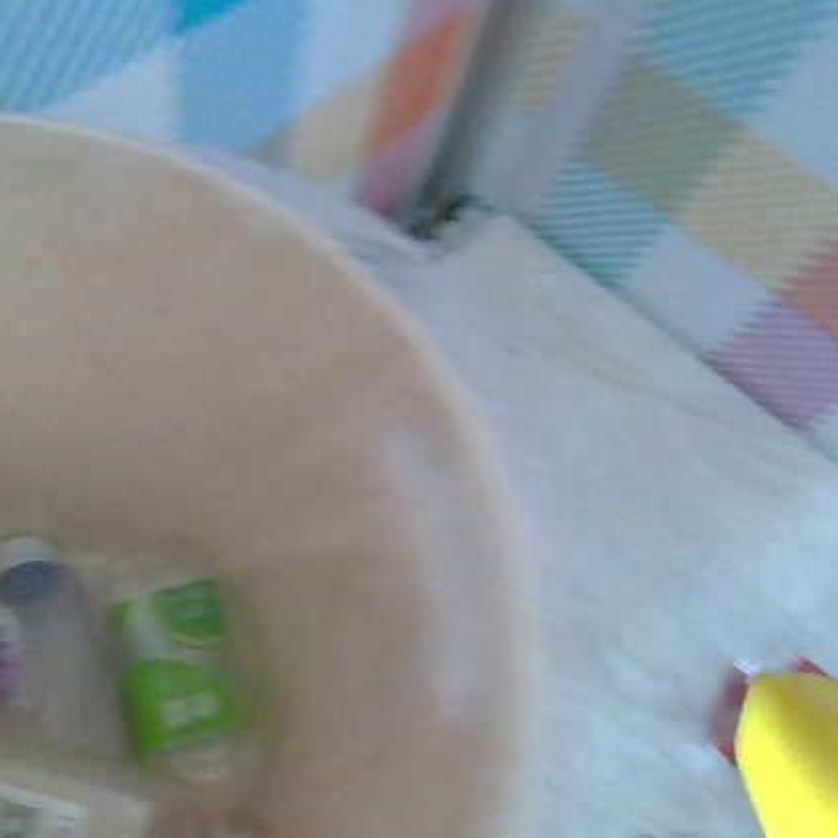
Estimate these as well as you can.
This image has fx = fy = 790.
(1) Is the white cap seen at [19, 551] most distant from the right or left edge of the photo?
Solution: right
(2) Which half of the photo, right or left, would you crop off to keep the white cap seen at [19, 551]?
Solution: right
